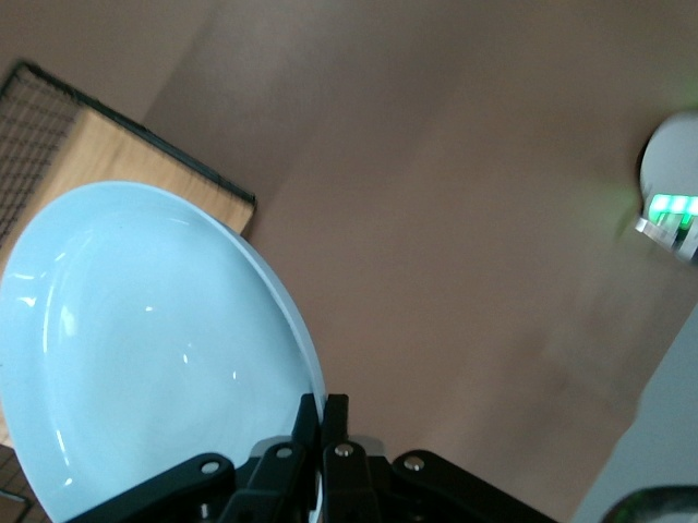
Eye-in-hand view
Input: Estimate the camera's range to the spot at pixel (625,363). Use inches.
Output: 27.6 inches
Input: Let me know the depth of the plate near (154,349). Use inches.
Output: 7.7 inches
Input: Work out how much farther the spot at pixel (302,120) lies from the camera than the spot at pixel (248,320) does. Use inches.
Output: 13.4 inches
